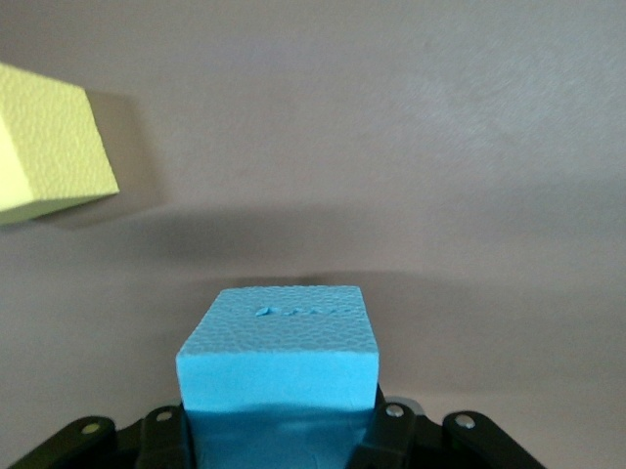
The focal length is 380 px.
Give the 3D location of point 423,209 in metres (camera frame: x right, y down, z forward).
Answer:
(0.057, -0.014, 0.200)

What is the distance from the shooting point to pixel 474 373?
213 millimetres

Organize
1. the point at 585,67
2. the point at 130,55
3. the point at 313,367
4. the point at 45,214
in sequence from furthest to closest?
the point at 45,214 > the point at 130,55 > the point at 585,67 > the point at 313,367

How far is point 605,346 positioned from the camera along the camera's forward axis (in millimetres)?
202

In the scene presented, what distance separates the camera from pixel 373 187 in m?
0.201

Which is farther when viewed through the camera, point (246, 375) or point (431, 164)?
point (431, 164)

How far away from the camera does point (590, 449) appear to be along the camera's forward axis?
213mm

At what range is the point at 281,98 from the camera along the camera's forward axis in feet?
0.651

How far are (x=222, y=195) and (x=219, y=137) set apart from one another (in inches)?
1.26

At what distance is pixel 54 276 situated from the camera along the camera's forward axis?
23.1 centimetres

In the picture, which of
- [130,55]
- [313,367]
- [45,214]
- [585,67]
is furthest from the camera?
[45,214]

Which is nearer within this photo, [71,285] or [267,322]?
[267,322]

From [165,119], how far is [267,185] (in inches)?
2.64

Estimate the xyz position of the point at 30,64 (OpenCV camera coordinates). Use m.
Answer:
(-0.160, -0.096, 0.211)

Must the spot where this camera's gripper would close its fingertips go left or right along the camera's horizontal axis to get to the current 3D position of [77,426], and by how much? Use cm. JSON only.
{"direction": "left", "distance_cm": 5.5}

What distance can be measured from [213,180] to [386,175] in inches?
3.73

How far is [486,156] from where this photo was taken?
0.631ft

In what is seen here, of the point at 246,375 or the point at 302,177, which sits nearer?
the point at 246,375

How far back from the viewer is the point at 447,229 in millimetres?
201

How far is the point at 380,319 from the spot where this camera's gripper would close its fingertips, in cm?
7.0

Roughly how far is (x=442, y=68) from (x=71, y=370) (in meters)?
0.282

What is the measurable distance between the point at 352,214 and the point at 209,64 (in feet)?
0.361

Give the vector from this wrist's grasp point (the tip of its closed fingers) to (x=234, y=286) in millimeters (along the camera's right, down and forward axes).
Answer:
(-36, -30, 56)

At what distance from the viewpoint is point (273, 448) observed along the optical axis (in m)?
0.116

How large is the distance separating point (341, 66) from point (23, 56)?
0.178 metres

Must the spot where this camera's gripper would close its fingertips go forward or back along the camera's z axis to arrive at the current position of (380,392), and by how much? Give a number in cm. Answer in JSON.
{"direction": "back", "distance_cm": 3.7}

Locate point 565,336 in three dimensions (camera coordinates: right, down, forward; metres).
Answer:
(0.136, 0.055, 0.203)
